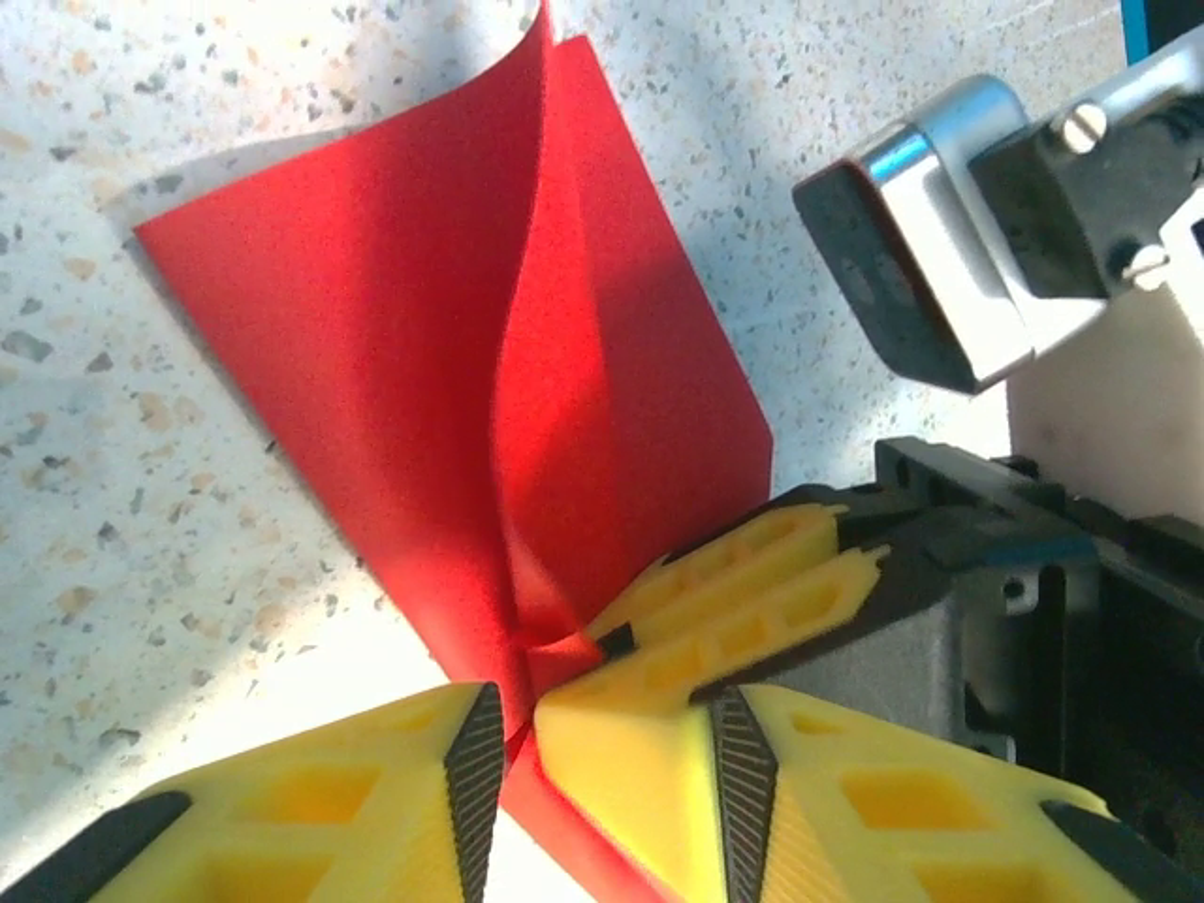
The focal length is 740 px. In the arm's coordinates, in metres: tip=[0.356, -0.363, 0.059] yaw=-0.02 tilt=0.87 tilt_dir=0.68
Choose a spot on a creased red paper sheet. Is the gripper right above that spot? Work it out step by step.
Creased red paper sheet: at (454, 301)
Where the gripper would land: (444, 657)
Error right in the image ≈ 0.000 m
Error up in the image ≈ 0.061 m
Image right, in the arm's axes = (cos(yaw), sin(yaw)) = (cos(-0.02), sin(-0.02)) = (1.000, -0.020)
Image up, in the arm's axes = (-sin(yaw), cos(yaw)) = (0.020, 1.000)
Move = error right × image right + error up × image up = 0.000 × (1.000, -0.020) + 0.061 × (0.020, 1.000) = (0.001, 0.061) m
Goal = tip + move = (0.356, -0.363) + (0.001, 0.061) = (0.357, -0.302) m
Length of the move = √(0.001² + 0.061²) = 0.061 m
Lined up (within 0.02 m)? 0.061 ≥ 0.02, so no
